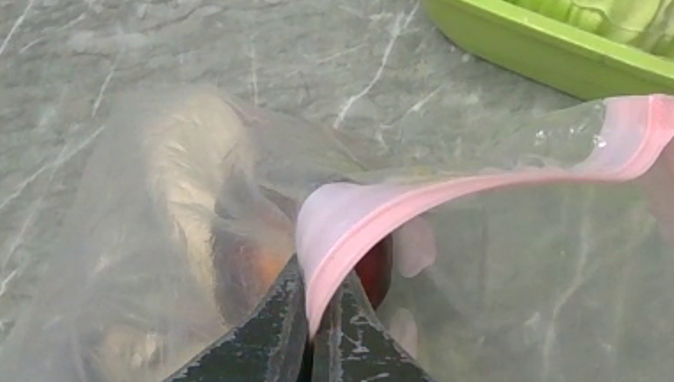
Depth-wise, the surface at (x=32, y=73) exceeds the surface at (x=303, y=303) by 13.7 in.
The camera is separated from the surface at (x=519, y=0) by 14.6 in.
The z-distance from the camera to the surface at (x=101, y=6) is 18.9 in.
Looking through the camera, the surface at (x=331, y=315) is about 4.3 in away.
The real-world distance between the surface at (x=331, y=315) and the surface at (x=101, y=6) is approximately 16.6 in.
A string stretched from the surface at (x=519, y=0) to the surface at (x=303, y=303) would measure 11.6 in.
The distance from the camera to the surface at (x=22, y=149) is 17.4 in.
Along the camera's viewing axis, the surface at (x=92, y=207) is 16.3 in out.
